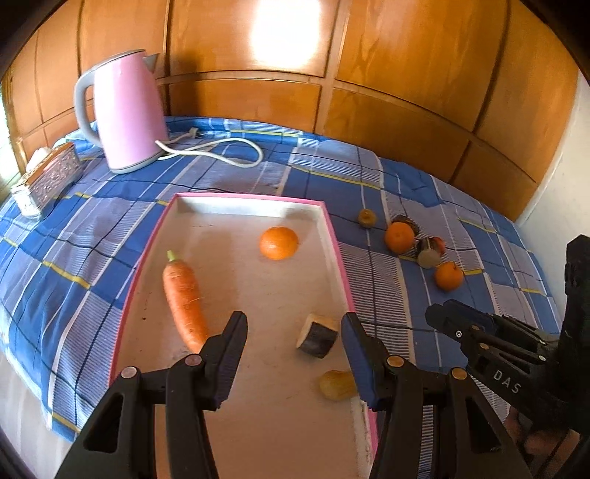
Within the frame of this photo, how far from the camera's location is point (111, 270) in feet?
0.633

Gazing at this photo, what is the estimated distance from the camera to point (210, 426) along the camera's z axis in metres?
0.123

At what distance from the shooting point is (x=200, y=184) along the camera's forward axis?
1.025 ft

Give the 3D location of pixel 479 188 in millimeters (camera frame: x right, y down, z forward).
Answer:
(535, -196, 463)

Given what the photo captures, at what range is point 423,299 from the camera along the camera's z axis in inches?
9.15

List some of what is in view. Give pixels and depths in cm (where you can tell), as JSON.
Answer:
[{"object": "small yellowish fruit", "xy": [336, 385], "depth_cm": 14.1}, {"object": "dark-skinned cut chunk", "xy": [318, 336], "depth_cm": 15.8}, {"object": "carrot", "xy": [183, 295], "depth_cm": 16.2}, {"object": "white cord", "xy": [237, 163]}, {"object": "silver patterned box", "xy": [48, 177]}, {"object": "pink-rimmed tray", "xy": [307, 258], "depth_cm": 24.3}]

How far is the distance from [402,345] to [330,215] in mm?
191

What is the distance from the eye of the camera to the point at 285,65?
1.124 ft

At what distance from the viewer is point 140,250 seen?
21.9cm

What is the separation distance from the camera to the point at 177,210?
0.248 metres

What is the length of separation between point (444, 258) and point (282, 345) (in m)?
0.276

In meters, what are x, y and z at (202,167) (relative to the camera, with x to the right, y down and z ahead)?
(-0.153, -0.152, 0.344)

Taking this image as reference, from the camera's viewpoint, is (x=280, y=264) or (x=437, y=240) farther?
(x=437, y=240)

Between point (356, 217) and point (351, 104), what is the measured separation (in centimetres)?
28.3

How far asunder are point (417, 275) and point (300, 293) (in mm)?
159

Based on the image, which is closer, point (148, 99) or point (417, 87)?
point (148, 99)

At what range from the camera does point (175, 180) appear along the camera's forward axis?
31.1cm

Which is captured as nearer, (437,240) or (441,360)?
(441,360)
